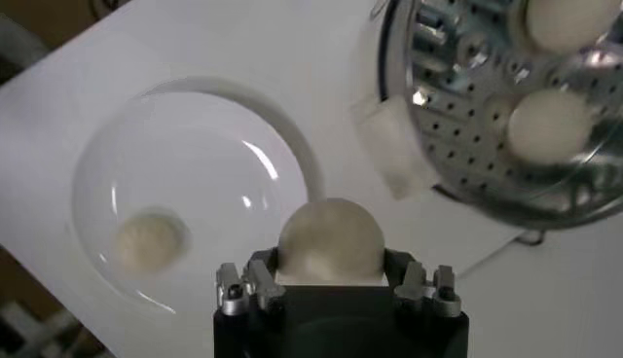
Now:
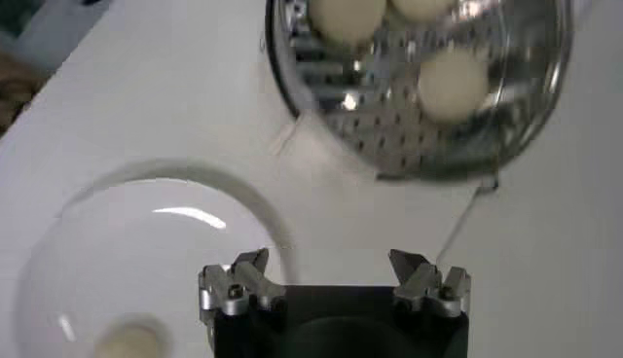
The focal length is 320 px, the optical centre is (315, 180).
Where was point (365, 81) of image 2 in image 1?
[461, 89]
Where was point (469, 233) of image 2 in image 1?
[490, 274]
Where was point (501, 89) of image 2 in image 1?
[597, 151]
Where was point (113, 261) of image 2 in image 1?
[168, 158]
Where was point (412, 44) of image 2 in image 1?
[525, 71]
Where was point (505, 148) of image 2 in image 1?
[576, 208]
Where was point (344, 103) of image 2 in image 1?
[431, 102]
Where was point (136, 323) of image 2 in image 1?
[166, 219]
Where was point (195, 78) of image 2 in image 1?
[300, 23]
